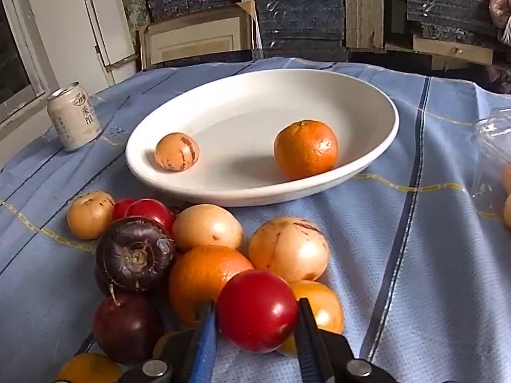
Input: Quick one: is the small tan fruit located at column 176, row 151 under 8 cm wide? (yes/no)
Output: yes
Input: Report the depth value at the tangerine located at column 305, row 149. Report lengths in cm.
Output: It's roughly 21.3 cm from the lens.
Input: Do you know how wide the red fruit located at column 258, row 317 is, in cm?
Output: I'd put it at 3.0 cm.
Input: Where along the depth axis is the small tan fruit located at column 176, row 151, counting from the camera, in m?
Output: I'd estimate 0.263 m.
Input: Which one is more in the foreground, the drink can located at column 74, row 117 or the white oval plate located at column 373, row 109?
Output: Looks like the white oval plate.
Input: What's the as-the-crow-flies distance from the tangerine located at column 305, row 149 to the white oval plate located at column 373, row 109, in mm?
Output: Around 122 mm, point to point.
